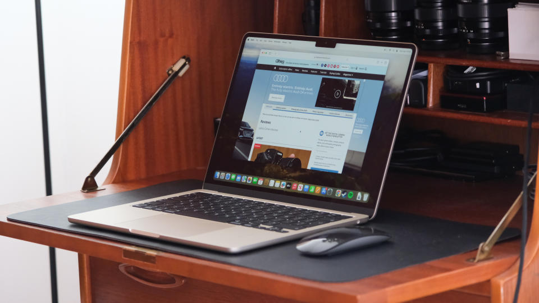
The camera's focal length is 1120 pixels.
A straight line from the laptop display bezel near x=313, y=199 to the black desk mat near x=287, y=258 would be 22 cm long.
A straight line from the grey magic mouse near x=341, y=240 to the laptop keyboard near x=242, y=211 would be 20 cm long.
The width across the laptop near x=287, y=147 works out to 28 cm.
